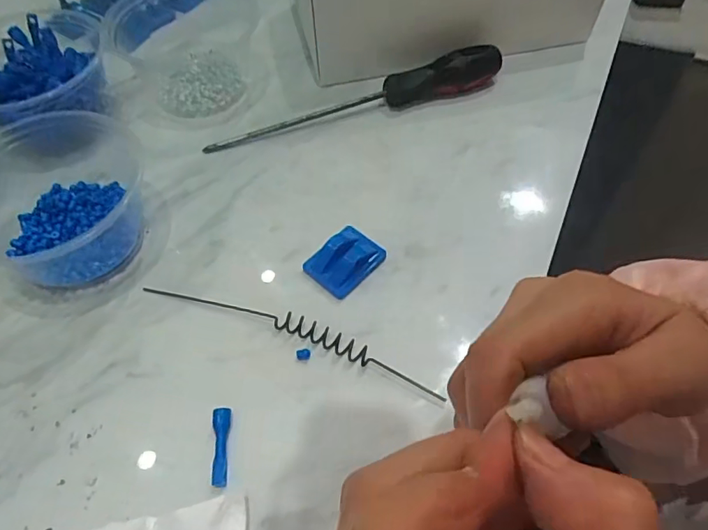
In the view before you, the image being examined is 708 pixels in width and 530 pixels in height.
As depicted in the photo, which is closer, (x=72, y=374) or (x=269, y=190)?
(x=72, y=374)

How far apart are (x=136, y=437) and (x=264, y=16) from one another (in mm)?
379

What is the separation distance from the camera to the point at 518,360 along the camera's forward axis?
15.1cm

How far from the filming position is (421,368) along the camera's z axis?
27.9cm

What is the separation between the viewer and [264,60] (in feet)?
1.40

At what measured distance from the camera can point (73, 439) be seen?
263 mm

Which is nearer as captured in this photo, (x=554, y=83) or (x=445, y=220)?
(x=445, y=220)

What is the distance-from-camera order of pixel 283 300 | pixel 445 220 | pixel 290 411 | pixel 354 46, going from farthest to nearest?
pixel 354 46
pixel 445 220
pixel 283 300
pixel 290 411

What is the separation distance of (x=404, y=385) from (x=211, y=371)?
0.11 m

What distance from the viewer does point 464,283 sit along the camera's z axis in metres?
0.32

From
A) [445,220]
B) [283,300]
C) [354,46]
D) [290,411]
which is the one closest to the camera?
[290,411]

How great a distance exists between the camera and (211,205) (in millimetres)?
351

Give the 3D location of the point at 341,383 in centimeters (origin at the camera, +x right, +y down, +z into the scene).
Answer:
(-0.7, 6.4, 27.7)

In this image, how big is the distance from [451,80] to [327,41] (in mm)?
100

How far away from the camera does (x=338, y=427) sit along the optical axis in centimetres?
26.6

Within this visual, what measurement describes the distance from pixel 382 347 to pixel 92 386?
0.532ft

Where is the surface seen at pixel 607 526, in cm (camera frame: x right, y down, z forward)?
(5.0, 5.1, 10.1)

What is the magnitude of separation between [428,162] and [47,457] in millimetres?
296

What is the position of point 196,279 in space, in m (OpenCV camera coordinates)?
(-0.099, 0.009, 0.317)

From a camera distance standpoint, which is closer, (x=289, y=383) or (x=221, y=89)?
(x=289, y=383)

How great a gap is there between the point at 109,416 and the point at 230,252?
11.8cm

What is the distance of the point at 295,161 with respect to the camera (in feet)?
1.22

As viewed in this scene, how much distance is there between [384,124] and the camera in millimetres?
395
